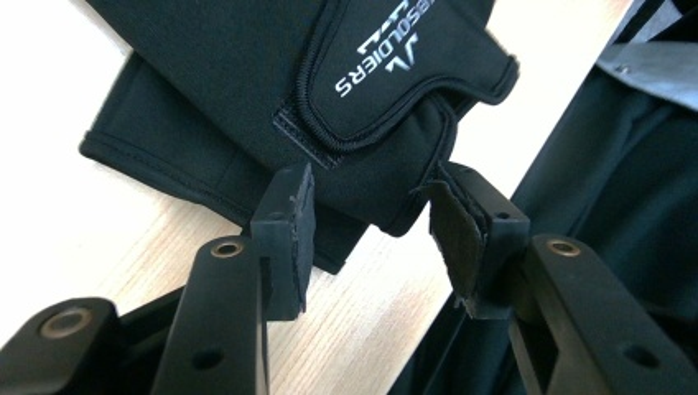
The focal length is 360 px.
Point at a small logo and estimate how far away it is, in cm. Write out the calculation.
Position in the image: (395, 37)
Opposite edges: (372, 34), (409, 68)
Apparent size = √((409 - 372)² + (68 - 34)²) = 50 px
Actual size ≈ 1.5 cm
Distance from the camera = focal length × actual size / apparent size = 360 × 1.5 / 50 = 10.8 cm
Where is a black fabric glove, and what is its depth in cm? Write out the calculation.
Position in the image: (267, 86)
Opposite edges: (88, 135), (453, 135)
Apparent size = 453 - 88 = 365 px
Actual size ≈ 10.7 cm
Distance from the camera = focal length × actual size / apparent size = 360 × 10.7 / 365 = 10.6 cm
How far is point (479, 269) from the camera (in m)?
0.078
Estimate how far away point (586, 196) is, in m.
0.194
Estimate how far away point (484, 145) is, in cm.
16.3
